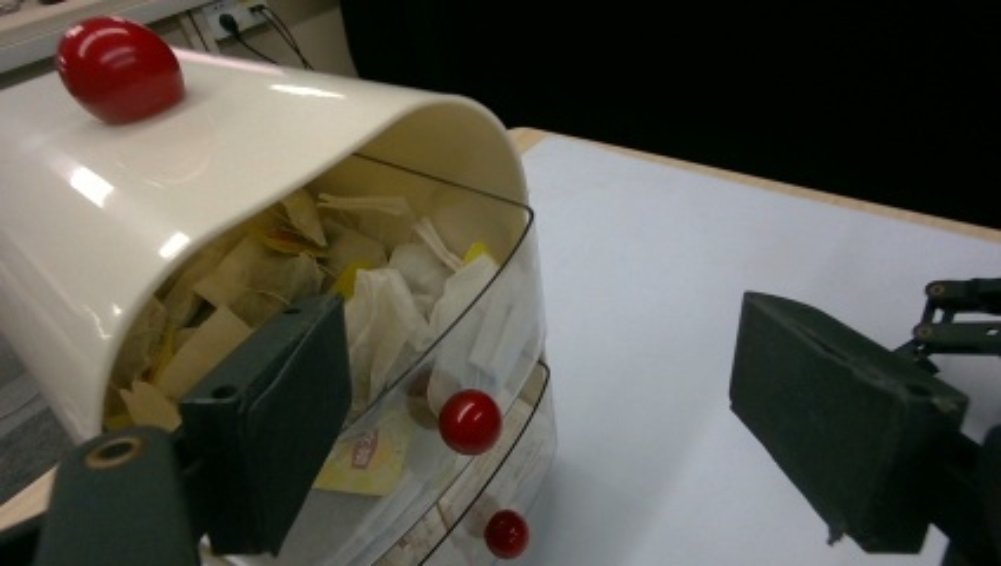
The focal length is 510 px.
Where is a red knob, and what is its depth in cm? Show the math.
Location: (506, 534)
Endpoints: (485, 534), (527, 534)
Size in the image = 527 - 485 = 42 px
Physical size: about 1.6 cm
Distance = focal length * physical size / size in the image = 510 * 1.6 / 42 = 19.4 cm
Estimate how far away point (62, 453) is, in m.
1.158
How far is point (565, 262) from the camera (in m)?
0.389
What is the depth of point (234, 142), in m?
0.114
